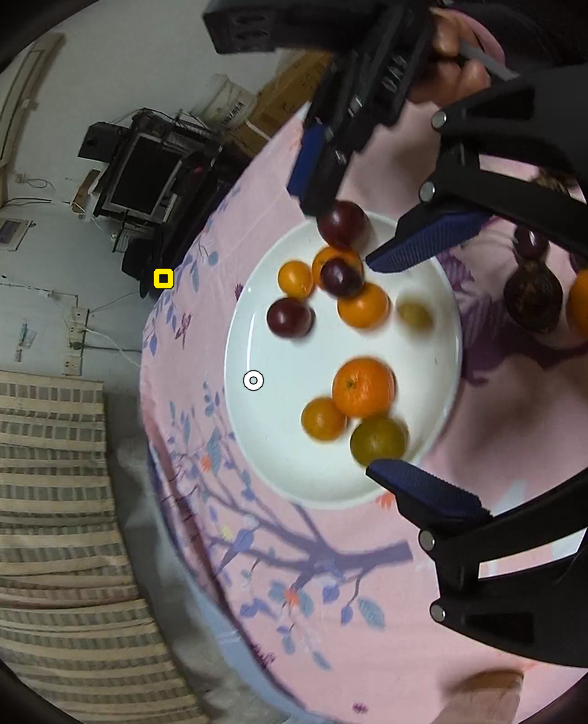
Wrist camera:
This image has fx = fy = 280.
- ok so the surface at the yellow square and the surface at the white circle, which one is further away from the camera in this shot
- the surface at the yellow square
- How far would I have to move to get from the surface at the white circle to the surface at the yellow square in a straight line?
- 114.0 centimeters
